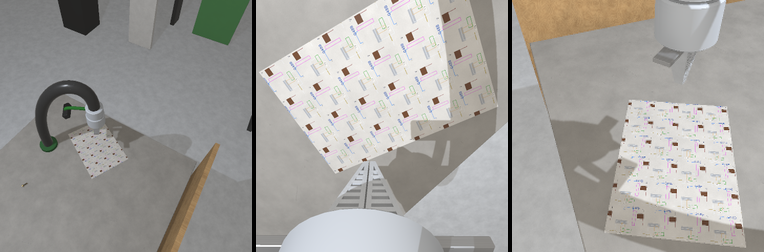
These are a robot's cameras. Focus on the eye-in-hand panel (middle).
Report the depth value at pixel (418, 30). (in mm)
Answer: 273 millimeters.
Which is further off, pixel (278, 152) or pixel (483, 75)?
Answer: Pixel (278, 152).
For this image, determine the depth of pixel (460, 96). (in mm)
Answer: 314 millimeters.
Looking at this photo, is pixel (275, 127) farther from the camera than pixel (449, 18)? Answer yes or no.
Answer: Yes.
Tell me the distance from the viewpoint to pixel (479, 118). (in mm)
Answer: 331 millimeters.
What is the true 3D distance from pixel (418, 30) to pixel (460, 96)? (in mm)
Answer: 116 millimeters.
